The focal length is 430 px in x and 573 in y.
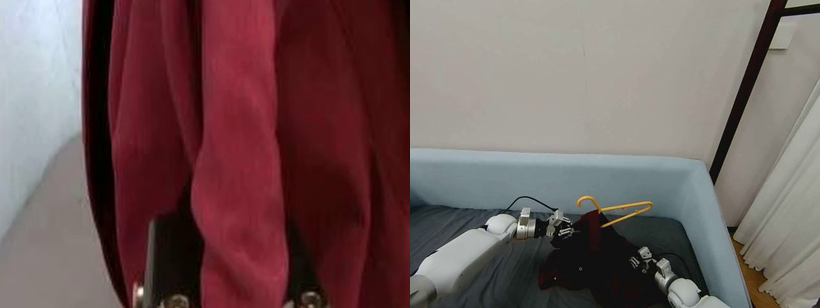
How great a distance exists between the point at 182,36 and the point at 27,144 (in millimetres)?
599

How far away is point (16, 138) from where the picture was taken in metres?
0.628

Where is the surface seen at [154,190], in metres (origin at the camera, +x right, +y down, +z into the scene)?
(-0.017, 0.009, 0.145)

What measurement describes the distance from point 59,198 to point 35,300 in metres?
0.152

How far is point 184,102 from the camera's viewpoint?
12.1 cm

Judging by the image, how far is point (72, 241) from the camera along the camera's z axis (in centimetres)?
59.6

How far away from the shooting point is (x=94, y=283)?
544 mm

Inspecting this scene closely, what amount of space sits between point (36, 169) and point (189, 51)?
2.030 ft

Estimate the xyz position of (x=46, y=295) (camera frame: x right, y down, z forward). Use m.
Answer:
(-0.205, 0.137, 0.534)

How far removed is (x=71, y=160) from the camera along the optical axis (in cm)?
71.7

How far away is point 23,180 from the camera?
0.643 m

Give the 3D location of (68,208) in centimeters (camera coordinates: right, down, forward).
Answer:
(-20.9, 6.1, 64.1)

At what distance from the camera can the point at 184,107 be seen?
12.1cm

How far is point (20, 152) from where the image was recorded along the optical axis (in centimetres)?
63.9

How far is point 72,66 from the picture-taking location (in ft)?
2.415
